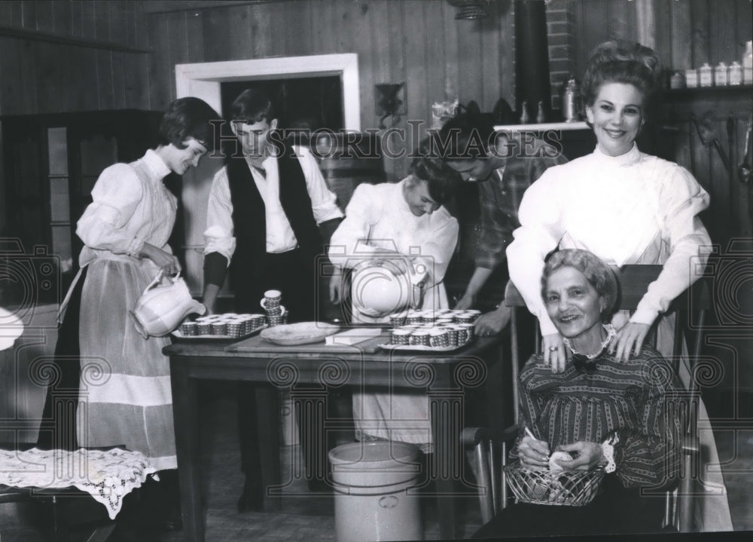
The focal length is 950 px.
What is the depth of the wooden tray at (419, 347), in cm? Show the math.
Edge pixels: (380, 348), (465, 347)
Physical size ~ 29.9 cm
Apparent size = sqrt((465 - 380)**2 + (348 - 347)**2) = 85 px
Distance = focal length * physical size / apparent size = 950 * 29.9 / 85 = 334.2 cm
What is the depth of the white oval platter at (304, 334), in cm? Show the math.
Edge pixels: (259, 335), (339, 327)
Physical size ~ 30.6 cm
Apparent size = sqrt((339 - 259)**2 + (335 - 327)**2) = 80 px
Distance = focal length * physical size / apparent size = 950 * 30.6 / 80 = 363.4 cm
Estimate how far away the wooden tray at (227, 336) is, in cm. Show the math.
Edge pixels: (171, 335), (261, 331)
Physical size ~ 34.7 cm
Apparent size = sqrt((261 - 171)**2 + (335 - 331)**2) = 90 px
Distance = focal length * physical size / apparent size = 950 * 34.7 / 90 = 366.3 cm
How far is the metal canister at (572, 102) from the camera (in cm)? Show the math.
Edge pixels: (569, 78), (571, 122)
Physical size ~ 17.9 cm
Apparent size = sqrt((571 - 569)**2 + (122 - 78)**2) = 44 px
Distance = focal length * physical size / apparent size = 950 * 17.9 / 44 = 386.5 cm
